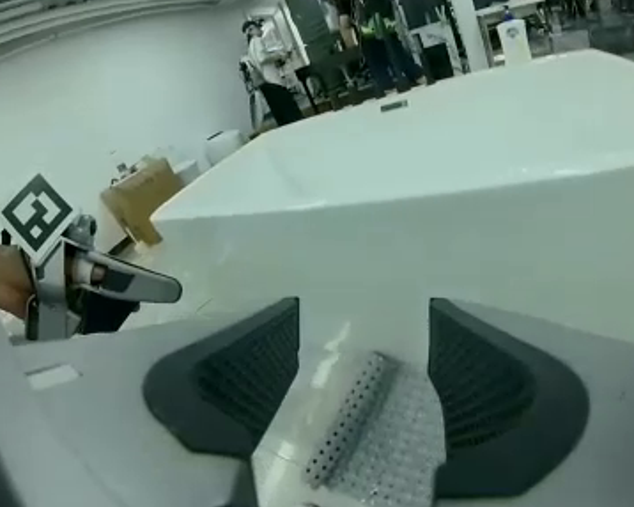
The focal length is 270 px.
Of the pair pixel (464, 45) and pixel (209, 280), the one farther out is pixel (464, 45).
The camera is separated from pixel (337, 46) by 2.66 metres.
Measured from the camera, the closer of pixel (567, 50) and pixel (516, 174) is pixel (516, 174).
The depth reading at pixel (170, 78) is 3.07 metres.
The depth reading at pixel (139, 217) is 2.39 metres.
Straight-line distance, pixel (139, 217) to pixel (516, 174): 2.89 metres.
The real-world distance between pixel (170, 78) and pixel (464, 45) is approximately 3.89 metres.
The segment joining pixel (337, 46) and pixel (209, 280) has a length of 3.19 metres.
